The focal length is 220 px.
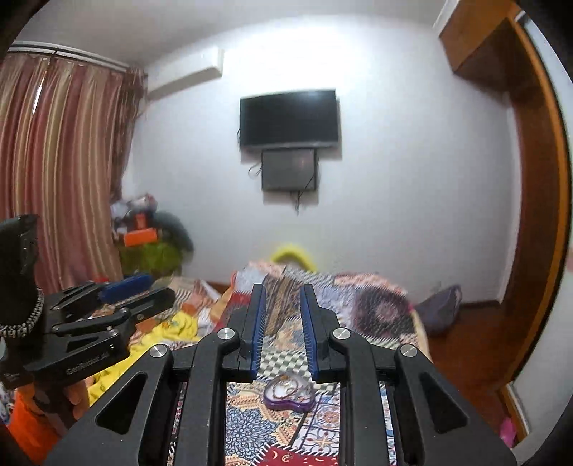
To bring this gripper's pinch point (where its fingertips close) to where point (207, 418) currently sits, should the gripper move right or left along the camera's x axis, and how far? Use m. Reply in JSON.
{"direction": "left", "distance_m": 0.020}

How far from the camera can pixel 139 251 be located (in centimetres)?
151.2

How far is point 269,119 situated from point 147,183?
1.379 m

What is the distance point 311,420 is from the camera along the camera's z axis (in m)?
0.305

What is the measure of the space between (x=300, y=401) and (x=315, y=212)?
1.352 m

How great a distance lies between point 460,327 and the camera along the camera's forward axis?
1.217 m

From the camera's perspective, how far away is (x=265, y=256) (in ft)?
5.750

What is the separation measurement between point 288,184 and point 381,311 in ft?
3.437

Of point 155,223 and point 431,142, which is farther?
point 155,223

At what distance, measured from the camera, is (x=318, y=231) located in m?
1.603

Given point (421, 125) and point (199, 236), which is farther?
point (199, 236)

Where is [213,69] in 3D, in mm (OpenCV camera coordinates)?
(-551, -1416, 1409)

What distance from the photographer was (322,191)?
5.027ft

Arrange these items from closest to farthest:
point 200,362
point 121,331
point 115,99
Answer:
point 200,362 → point 121,331 → point 115,99

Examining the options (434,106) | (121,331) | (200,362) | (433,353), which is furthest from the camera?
(434,106)

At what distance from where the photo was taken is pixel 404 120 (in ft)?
4.103

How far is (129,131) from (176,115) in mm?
623

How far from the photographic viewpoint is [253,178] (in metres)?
1.638

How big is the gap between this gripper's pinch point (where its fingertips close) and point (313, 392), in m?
0.353

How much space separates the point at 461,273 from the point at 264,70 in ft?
7.596

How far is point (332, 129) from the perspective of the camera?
1.350 meters

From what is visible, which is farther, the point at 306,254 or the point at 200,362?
the point at 306,254

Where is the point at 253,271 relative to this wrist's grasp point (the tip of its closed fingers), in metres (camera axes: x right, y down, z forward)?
(-0.113, 0.112, 0.822)

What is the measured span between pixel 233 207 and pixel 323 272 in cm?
87.2

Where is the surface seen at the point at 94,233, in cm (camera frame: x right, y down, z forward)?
(-160.0, -2.9, 141.4)

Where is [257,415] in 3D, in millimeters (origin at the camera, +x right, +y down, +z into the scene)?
(-41, 334, 315)

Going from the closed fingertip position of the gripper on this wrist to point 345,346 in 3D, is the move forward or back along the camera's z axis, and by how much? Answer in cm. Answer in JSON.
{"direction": "back", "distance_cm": 5.9}
